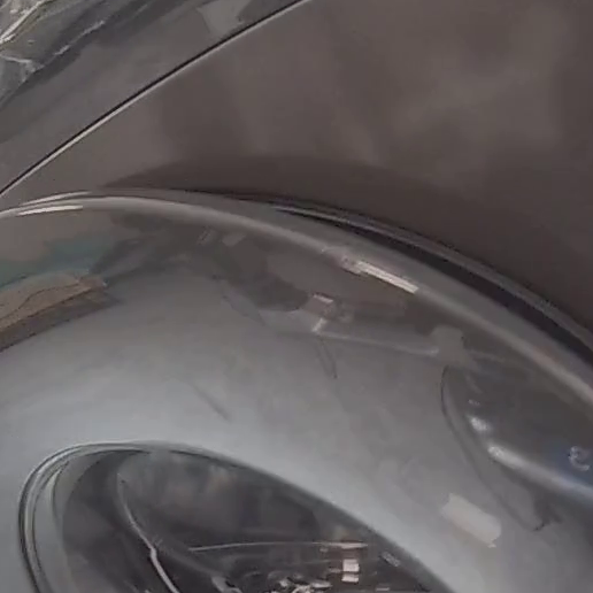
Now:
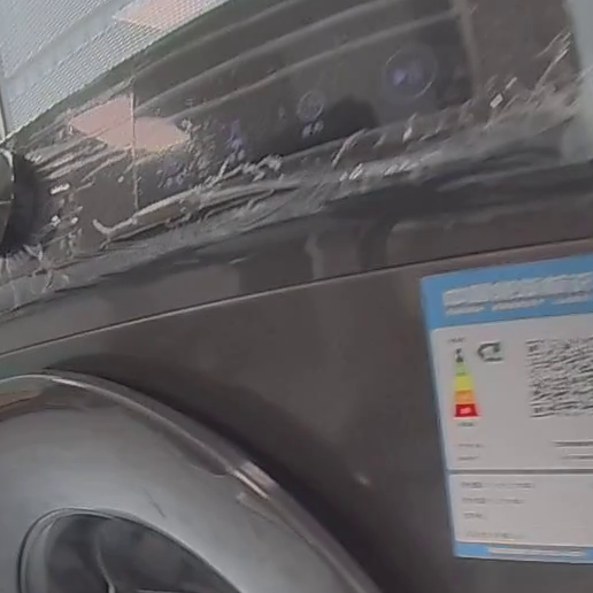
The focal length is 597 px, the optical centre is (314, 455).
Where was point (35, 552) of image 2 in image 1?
[40, 524]
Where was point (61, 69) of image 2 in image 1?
out of view
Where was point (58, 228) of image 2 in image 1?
out of view
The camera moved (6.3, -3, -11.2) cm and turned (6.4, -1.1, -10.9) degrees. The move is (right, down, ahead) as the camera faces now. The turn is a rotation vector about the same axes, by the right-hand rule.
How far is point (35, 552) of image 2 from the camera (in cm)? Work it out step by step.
In image 1: (40, 524)
Lens distortion: too large to triangulate
Depth by eye ≈ 42.1 cm
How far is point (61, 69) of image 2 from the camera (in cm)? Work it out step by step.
In image 1: out of view, so can't triangulate
Depth by eye ≈ 106.5 cm
